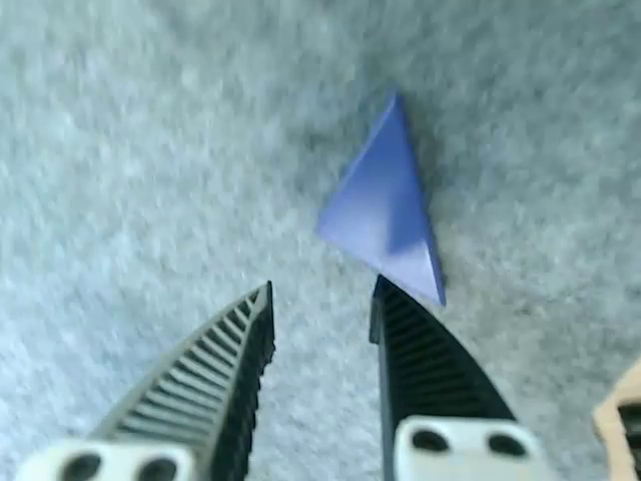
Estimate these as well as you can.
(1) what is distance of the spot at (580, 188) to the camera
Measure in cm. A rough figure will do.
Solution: 14 centimetres.
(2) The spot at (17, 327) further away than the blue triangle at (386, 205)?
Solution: Yes.
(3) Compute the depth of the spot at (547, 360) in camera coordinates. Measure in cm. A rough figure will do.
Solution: 16 centimetres.
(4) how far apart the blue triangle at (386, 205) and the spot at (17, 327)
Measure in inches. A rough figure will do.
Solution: 7 inches.
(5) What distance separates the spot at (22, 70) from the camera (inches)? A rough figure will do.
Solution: 7 inches.
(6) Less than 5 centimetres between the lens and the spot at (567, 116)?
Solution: No.
